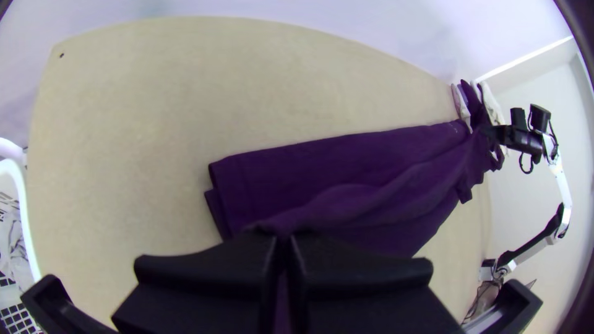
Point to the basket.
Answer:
(22, 213)

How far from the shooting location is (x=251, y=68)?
20.2cm

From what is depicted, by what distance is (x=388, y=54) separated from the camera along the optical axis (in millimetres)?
346

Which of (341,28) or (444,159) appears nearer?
(444,159)

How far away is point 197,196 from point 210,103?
0.272 feet

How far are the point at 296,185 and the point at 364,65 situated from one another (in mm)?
239

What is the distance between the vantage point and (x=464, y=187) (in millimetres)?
308

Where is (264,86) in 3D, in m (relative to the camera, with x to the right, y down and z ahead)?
(-0.018, -0.086, 0.203)

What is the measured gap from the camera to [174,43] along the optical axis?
0.171 meters

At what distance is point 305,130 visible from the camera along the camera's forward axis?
213mm

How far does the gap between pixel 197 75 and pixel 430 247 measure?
1.343 ft

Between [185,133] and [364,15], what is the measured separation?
41.2cm

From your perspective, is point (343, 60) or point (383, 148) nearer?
point (383, 148)

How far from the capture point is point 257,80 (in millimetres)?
202

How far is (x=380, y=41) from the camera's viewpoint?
1.377ft

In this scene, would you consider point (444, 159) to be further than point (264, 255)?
Yes

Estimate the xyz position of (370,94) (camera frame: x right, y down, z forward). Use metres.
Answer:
(0.129, -0.112, 0.278)

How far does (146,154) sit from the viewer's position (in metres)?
0.146
